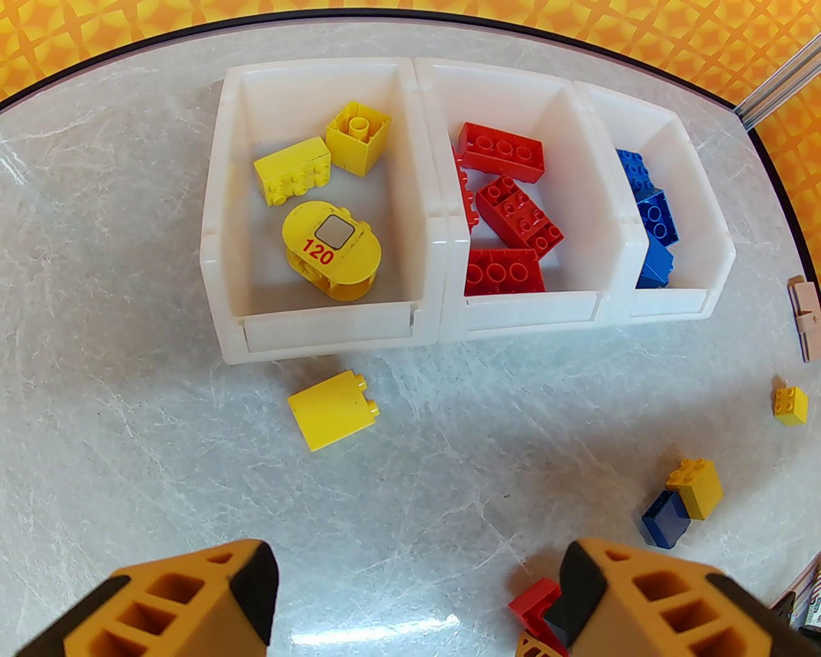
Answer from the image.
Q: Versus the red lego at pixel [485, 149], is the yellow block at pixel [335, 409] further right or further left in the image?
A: Left.
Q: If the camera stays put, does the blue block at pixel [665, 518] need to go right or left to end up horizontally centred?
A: Left.
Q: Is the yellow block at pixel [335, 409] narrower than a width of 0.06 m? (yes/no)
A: Yes.
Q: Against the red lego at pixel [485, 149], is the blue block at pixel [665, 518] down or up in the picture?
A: Down.
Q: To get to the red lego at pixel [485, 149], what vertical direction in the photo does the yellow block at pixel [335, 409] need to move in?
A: Up.
